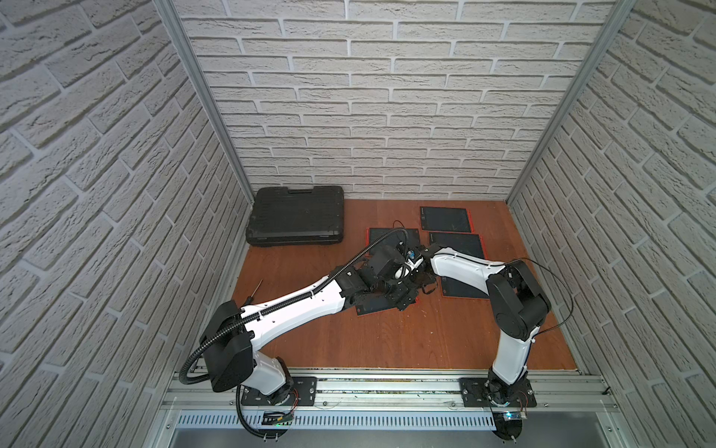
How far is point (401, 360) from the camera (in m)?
0.817
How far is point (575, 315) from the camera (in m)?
0.878
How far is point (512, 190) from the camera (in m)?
1.206
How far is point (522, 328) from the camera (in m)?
0.491
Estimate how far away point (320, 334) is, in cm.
86.1
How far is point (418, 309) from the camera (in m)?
0.914
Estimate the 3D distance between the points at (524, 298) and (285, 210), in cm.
89.4
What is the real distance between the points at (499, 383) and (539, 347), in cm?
27.7
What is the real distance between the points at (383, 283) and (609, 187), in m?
0.692
